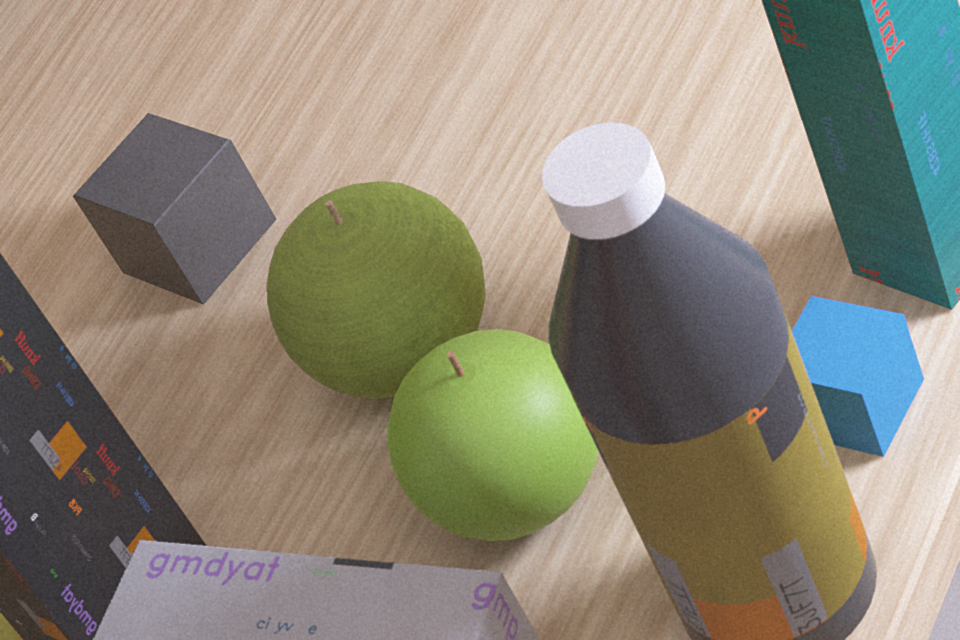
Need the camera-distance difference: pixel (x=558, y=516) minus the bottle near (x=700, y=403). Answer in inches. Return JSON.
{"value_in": 5.7}
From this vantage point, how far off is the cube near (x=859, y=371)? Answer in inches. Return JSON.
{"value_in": 30.8}
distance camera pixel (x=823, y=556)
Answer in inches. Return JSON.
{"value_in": 28.8}
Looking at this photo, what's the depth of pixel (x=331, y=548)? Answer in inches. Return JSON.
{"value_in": 33.6}
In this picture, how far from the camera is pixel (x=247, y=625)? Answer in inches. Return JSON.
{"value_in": 29.0}
